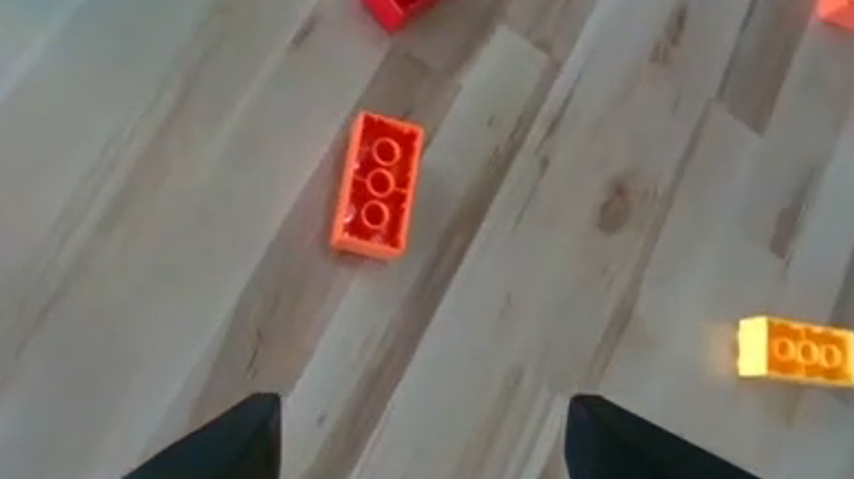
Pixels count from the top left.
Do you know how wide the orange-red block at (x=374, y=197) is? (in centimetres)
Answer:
3.5 centimetres or so.
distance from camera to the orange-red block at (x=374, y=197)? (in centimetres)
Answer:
Estimated at 34.2 centimetres.
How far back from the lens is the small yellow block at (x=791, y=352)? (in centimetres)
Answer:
Its depth is about 39.3 centimetres.
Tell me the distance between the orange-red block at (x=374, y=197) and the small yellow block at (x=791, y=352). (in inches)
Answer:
Around 9.8 inches.
